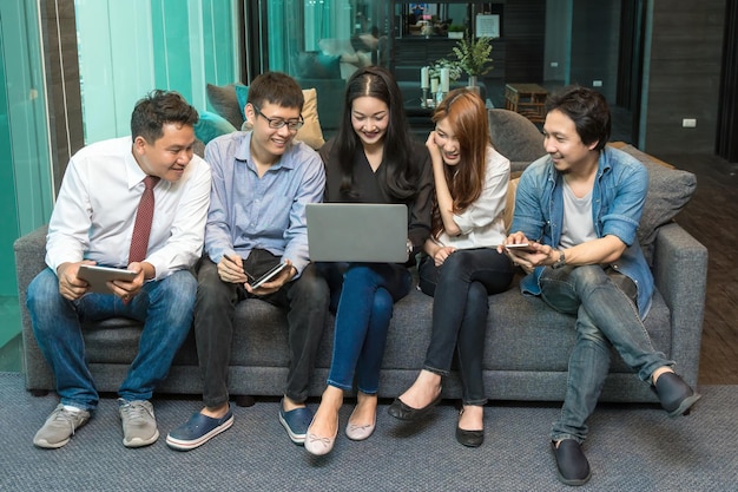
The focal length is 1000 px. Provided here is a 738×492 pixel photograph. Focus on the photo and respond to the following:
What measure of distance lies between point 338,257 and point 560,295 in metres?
0.72

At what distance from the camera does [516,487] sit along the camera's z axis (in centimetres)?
277

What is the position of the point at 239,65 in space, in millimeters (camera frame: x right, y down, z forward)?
(-907, -1268, 7039)

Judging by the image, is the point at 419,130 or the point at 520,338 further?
the point at 419,130

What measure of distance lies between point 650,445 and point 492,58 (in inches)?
231

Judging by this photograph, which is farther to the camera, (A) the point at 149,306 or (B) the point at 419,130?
(B) the point at 419,130

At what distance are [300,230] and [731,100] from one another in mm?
6368

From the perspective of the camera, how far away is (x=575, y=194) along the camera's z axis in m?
3.19

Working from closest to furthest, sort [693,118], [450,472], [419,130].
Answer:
[450,472] → [419,130] → [693,118]

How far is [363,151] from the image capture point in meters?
3.32

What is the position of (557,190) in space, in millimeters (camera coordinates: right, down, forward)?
(601, -177, 3199)

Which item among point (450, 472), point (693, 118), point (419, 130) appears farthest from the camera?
point (693, 118)

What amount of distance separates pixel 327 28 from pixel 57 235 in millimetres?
4239

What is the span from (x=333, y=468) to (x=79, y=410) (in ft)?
2.82

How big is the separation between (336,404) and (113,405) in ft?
2.65

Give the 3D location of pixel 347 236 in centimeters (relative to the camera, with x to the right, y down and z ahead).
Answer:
(-6, -3, 296)

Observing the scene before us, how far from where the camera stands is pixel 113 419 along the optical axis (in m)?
3.20

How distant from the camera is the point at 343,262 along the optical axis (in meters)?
3.21

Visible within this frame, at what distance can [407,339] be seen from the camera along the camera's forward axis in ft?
10.5

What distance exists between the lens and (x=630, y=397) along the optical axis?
3.25 m

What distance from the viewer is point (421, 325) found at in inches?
126

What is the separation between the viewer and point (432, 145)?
10.9 feet

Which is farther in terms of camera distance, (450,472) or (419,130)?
(419,130)
